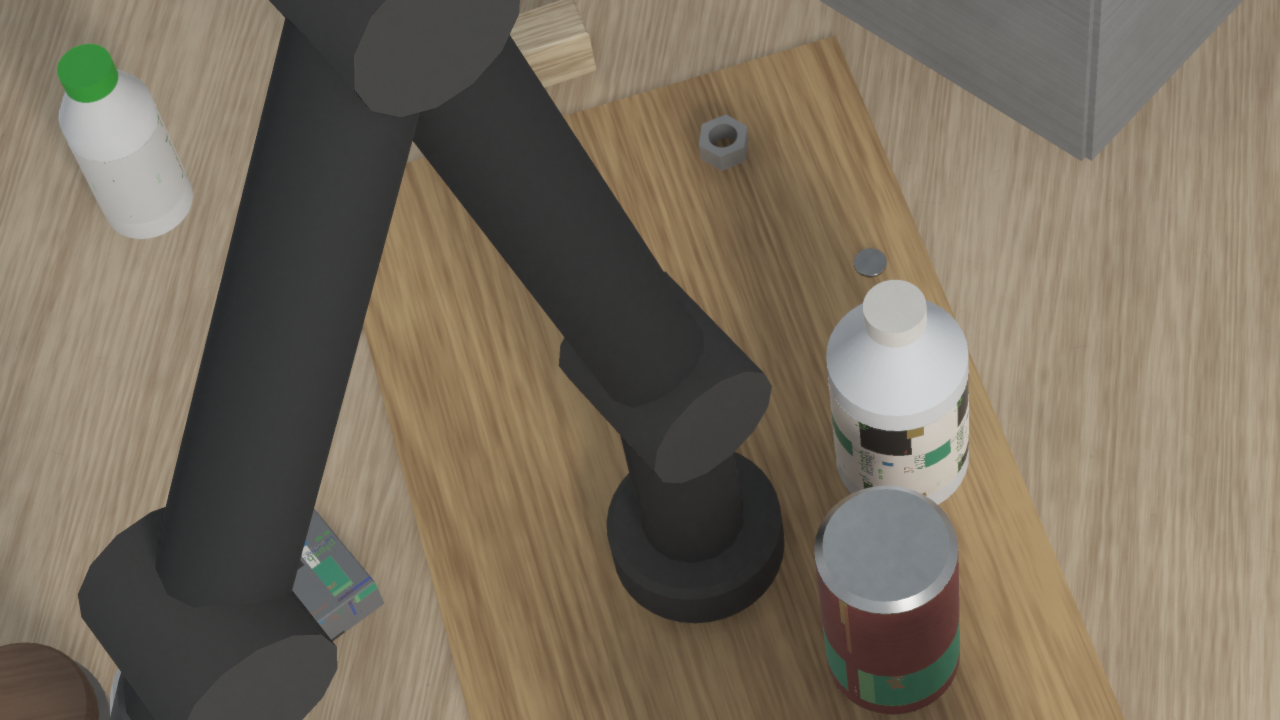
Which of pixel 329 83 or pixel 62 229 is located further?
pixel 62 229

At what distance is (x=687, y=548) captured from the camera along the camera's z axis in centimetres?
128.1

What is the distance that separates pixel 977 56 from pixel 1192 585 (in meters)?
0.33

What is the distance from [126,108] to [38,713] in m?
0.36

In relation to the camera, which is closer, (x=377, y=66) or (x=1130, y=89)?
(x=377, y=66)

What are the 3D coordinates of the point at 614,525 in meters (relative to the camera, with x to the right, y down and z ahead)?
(-0.013, 0.084, 1.310)

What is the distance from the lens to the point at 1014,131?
4.771 ft

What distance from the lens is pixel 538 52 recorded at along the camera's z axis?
1.48 metres

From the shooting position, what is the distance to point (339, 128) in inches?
34.16

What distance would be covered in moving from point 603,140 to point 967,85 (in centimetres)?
20.9

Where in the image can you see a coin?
(870, 262)

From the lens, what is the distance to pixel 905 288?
4.049ft

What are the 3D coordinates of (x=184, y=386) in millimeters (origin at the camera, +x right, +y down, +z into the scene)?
(-251, 15, 1427)

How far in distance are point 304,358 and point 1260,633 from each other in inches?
23.04

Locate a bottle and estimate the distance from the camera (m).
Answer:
[899,394], 1.245 m

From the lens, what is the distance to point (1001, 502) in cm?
133.2

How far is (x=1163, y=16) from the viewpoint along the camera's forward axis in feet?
4.59

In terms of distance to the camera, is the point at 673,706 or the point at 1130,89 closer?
the point at 673,706

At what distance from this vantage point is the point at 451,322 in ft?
4.68
